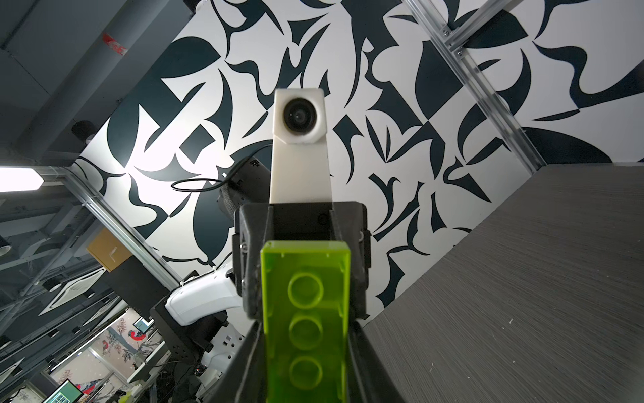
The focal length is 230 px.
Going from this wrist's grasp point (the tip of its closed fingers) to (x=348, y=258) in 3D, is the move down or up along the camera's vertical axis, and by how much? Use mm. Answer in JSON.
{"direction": "up", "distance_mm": 33}

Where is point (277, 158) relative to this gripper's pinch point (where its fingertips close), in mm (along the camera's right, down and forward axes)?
(-23, -79, 58)

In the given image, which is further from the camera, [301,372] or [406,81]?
[406,81]

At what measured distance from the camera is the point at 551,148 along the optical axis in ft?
1.945

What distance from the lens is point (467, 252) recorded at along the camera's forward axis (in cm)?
58.9

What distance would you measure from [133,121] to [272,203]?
2.464 feet

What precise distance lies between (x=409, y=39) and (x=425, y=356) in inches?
28.58

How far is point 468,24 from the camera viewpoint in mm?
525

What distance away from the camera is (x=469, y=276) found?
0.528m

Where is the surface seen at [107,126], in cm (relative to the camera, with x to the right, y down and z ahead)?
(-60.7, -21.4, 67.5)

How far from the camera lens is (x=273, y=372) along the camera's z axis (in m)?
0.080

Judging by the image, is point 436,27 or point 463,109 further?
point 463,109

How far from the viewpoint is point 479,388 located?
0.361 metres

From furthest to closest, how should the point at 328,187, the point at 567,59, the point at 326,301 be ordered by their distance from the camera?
the point at 567,59 > the point at 328,187 > the point at 326,301

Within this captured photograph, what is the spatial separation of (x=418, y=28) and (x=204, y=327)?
833mm

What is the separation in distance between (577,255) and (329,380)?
0.563m

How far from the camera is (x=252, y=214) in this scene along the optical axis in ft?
0.447

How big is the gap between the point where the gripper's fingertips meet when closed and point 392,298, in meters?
0.733

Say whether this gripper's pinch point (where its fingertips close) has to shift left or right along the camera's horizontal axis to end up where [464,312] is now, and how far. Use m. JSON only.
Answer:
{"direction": "right", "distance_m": 0.323}

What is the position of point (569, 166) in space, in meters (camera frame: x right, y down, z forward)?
(0.641, -0.084, 0.556)

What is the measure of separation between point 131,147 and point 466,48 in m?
0.981

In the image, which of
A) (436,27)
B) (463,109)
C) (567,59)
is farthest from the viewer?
(463,109)

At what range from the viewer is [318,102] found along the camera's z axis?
14.5 centimetres

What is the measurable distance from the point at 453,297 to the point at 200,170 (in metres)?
0.741

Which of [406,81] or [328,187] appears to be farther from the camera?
[406,81]

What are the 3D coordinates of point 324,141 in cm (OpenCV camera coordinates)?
(0.9, -3.8, 15.2)

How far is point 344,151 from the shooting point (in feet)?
2.205
